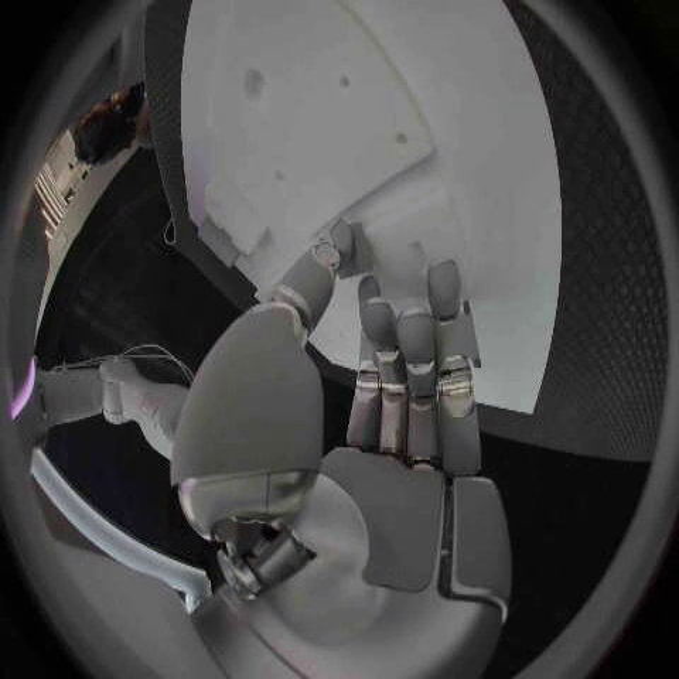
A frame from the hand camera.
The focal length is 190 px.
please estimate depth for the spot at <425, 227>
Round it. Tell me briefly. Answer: 9 cm, roughly.
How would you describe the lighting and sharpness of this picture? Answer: Dim and slightly soft
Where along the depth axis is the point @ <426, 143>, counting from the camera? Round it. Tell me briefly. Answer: I'd say 6 cm.
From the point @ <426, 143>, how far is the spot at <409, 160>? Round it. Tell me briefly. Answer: Straight line: 1 cm.
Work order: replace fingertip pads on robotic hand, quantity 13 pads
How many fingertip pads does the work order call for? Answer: 13 pads
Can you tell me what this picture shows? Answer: A wide, round-edged view shows a grey robotic hand with its fingers reaching toward a pale surface, with dark areas around it.
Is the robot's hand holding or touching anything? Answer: The fingers are at a pale, flat-looking object, but it isn't clear whether they are gripping it.
